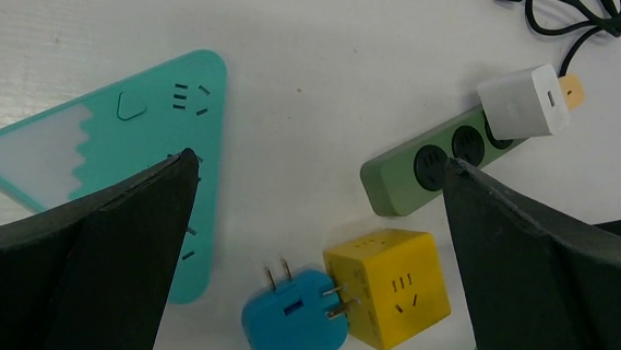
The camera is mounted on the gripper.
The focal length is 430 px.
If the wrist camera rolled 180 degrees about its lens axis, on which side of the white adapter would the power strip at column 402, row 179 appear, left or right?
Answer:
Right
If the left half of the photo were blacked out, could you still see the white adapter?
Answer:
Yes
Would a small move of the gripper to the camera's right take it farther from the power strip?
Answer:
No
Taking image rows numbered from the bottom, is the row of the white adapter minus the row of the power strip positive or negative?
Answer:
Positive
